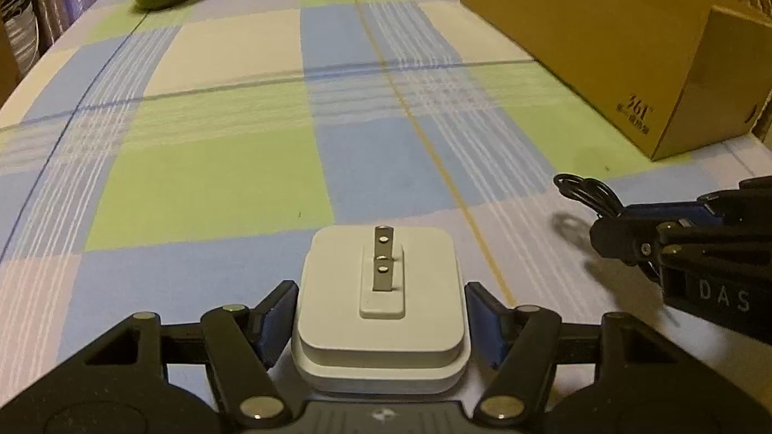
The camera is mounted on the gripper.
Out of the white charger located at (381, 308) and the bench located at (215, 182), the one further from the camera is the bench.
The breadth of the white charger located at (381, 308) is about 55 millimeters.
